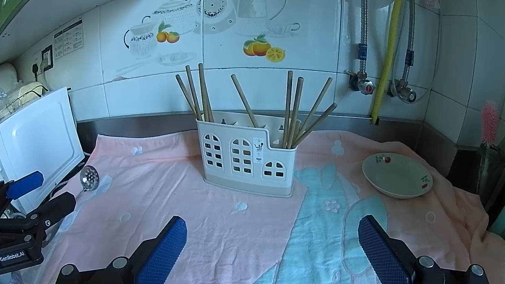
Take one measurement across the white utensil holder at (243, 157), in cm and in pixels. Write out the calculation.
Real span ≈ 18.8 cm
Edges: (200, 149), (295, 158)
Apparent span = √((295 − 200)² + (158 − 149)²) = 95 px
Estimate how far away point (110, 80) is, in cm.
46.2
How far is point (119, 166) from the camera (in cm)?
47.4
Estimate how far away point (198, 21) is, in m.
0.413
